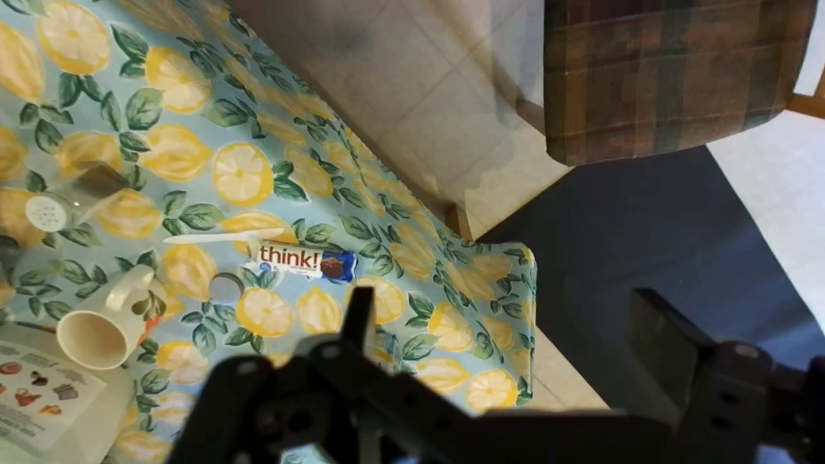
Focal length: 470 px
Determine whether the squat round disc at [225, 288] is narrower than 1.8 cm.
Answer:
no
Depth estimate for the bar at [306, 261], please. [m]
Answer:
The camera is 0.592 m from the bar at [306, 261].
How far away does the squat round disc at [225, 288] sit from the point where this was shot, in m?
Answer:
Roughly 0.631 m from the viewpoint.
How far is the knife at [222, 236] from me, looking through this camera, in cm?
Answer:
It's about 60.1 cm away.
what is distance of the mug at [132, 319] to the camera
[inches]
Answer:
I'd say 21.6 in.
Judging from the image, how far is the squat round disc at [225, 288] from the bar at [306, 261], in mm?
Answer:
Close to 129 mm.
